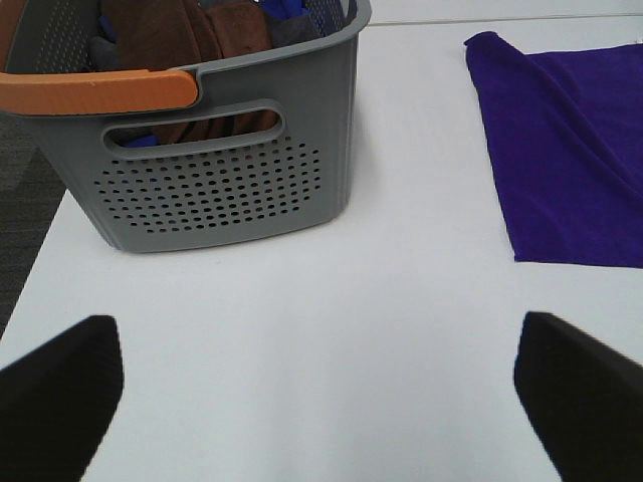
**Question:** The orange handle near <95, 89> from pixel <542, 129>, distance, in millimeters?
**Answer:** 454 millimeters

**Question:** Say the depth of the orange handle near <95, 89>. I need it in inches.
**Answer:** 12.1 inches

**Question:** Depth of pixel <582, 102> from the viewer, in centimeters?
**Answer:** 56.9 centimeters

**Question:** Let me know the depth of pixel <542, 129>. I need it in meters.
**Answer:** 0.551 meters

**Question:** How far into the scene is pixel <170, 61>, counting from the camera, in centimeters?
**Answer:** 40.2 centimeters

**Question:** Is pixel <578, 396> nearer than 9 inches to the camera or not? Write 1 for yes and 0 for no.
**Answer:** 1

